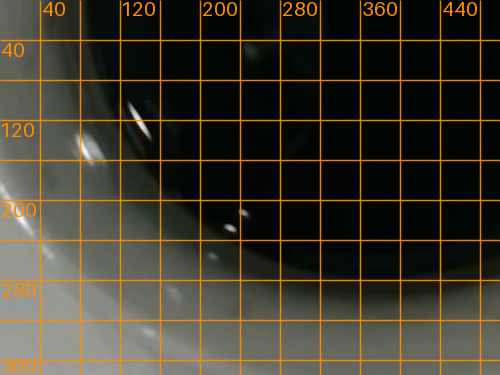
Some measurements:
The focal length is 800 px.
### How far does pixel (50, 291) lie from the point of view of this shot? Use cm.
approx. 21.0cm

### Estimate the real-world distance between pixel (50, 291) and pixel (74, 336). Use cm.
approx. 1.4cm

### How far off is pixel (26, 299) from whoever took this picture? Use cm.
approx. 21.2cm

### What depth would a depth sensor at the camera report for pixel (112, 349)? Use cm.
approx. 21.1cm

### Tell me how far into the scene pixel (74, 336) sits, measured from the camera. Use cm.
approx. 21.2cm

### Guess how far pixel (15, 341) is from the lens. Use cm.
approx. 21.6cm

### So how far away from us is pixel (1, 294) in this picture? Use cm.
approx. 21.3cm

